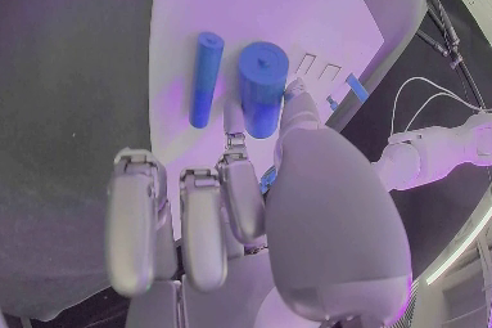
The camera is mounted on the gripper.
The thinner blue rod at (206, 76) — how long is it? Tell me briefly.

around 4.9 centimetres

